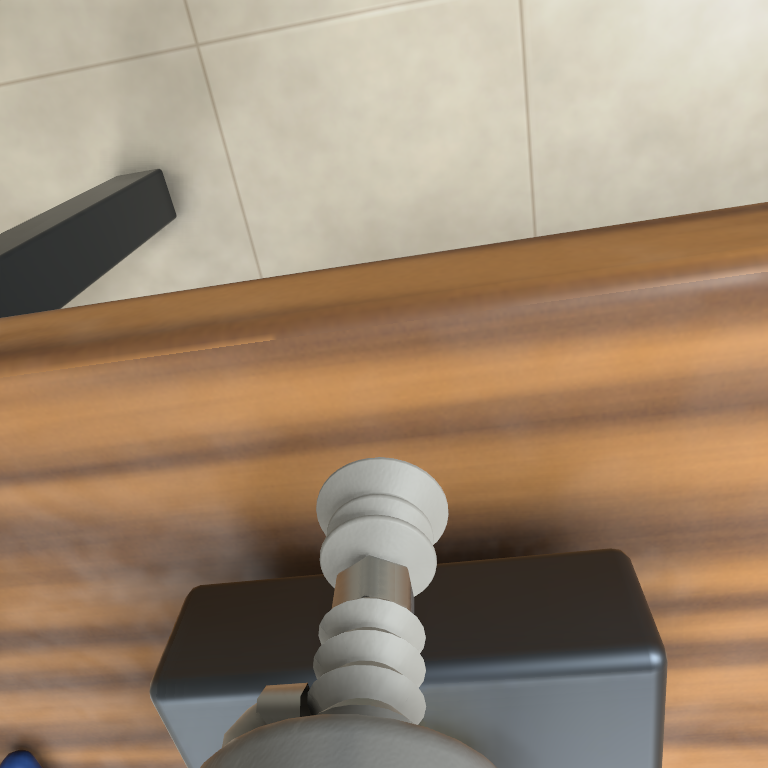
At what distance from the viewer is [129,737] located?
0.313 metres

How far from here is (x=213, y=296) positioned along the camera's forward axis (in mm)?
240

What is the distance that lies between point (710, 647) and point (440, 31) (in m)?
0.758

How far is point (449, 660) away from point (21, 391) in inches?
6.47

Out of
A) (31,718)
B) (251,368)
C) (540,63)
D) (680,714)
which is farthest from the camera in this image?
(540,63)

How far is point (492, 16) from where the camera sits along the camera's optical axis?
781mm

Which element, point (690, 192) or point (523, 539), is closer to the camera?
point (523, 539)

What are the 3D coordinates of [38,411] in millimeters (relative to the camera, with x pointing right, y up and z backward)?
(-119, -9, -223)

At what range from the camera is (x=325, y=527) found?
123 millimetres

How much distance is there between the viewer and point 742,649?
10.31 inches

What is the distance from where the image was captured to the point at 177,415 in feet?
0.725

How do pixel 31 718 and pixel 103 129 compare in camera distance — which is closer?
pixel 31 718

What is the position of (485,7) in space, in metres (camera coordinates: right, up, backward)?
(0.122, 0.452, -0.777)

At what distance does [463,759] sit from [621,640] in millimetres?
129

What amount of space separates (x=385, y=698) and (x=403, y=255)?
87.8 centimetres

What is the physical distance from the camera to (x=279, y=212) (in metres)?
0.910

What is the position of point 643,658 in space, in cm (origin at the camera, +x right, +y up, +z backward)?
(6.9, -7.3, -17.2)

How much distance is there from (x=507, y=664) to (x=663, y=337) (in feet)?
0.350

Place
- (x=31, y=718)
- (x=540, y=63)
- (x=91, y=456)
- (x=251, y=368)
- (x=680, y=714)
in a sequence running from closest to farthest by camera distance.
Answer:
(x=251, y=368)
(x=91, y=456)
(x=680, y=714)
(x=31, y=718)
(x=540, y=63)

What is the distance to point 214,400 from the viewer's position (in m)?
0.217

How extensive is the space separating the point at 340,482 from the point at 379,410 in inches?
3.90

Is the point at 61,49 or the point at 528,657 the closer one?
the point at 528,657

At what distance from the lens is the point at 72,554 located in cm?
25.6
